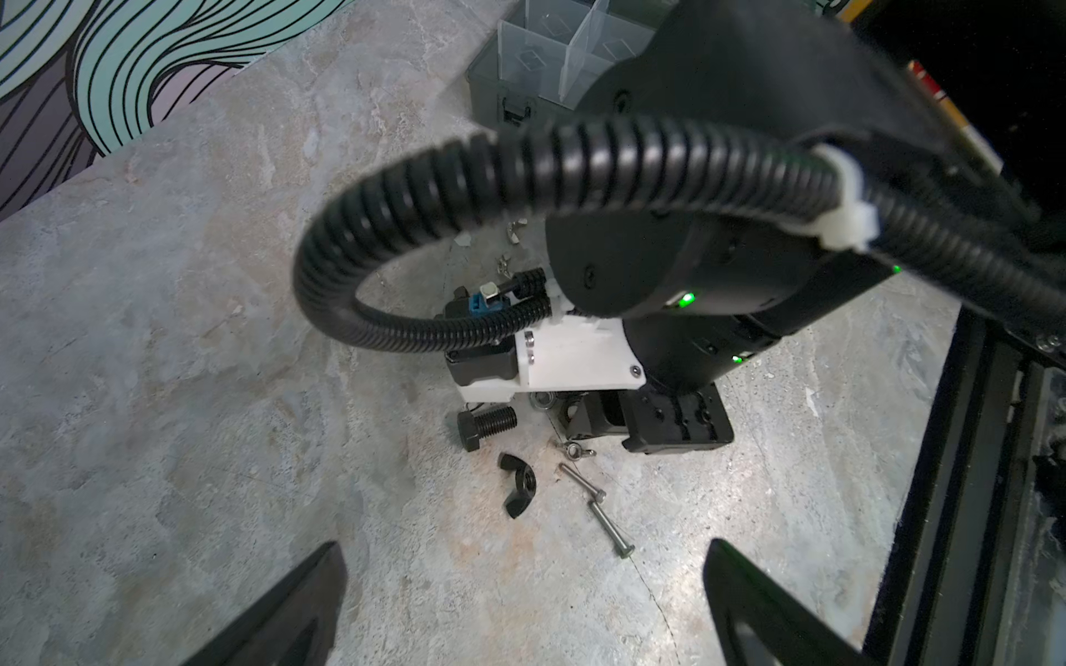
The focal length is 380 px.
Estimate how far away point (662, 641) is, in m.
0.24
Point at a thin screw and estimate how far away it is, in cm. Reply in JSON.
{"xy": [623, 546], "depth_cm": 25.1}
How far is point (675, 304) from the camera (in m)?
0.09
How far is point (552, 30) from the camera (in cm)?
40.6
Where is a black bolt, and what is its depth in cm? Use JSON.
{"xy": [479, 426], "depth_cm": 26.4}
